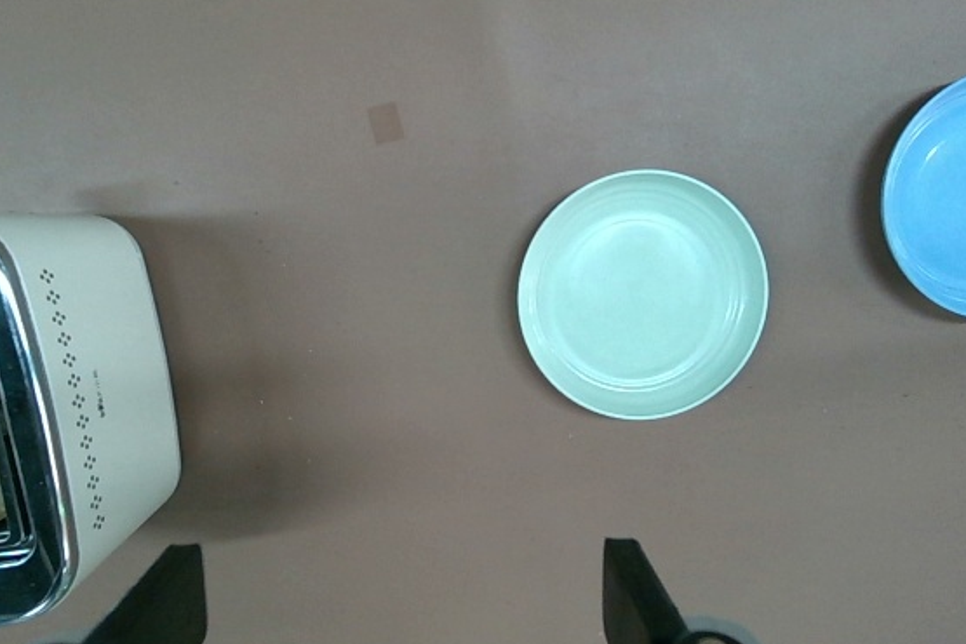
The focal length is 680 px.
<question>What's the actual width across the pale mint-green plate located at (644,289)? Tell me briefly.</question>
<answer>Looks like 0.199 meters.</answer>
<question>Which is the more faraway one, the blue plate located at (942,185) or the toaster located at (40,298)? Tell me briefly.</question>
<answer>Probably the blue plate.</answer>
